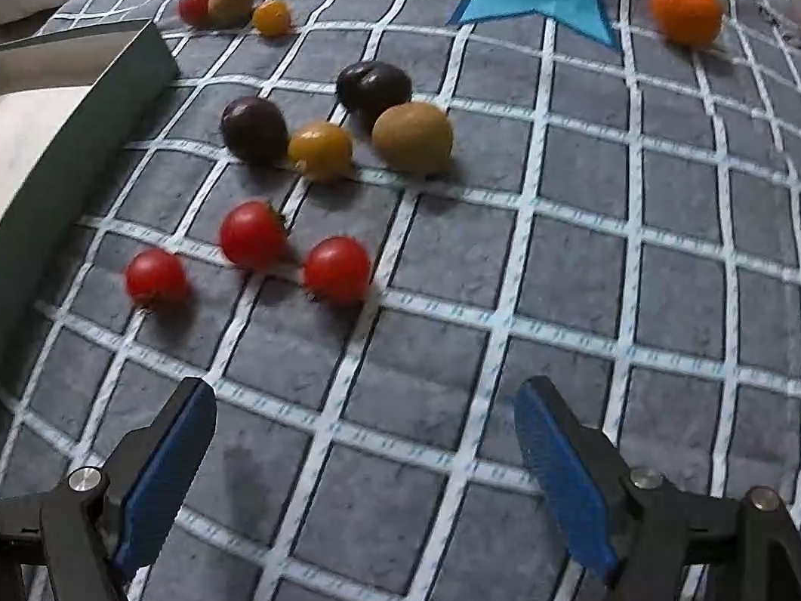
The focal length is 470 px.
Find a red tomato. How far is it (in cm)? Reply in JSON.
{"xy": [251, 232], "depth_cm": 14.1}
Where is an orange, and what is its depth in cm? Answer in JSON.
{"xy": [687, 10], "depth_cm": 15.6}
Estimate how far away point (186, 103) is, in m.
0.202
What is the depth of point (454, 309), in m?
0.136
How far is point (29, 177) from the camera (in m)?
0.151
